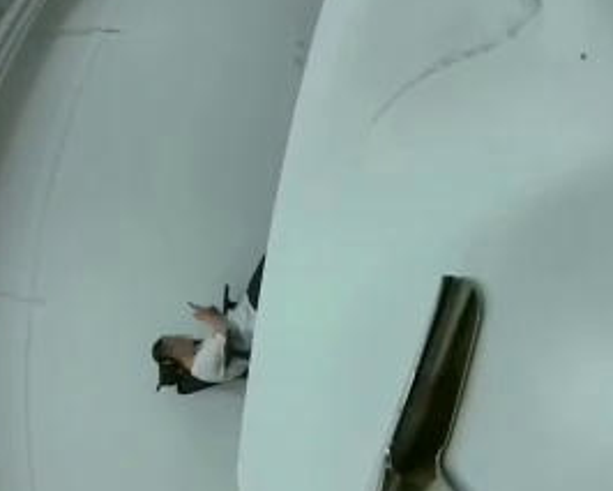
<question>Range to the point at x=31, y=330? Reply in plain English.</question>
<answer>The point at x=31, y=330 appears at a camera distance of 2.11 meters.</answer>
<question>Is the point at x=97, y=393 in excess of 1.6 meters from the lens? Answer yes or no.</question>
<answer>Yes.</answer>
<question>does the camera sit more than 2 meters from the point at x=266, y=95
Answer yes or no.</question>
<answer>Yes.</answer>
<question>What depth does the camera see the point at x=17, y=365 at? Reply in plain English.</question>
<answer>The point at x=17, y=365 sits 2.00 meters from the camera.</answer>
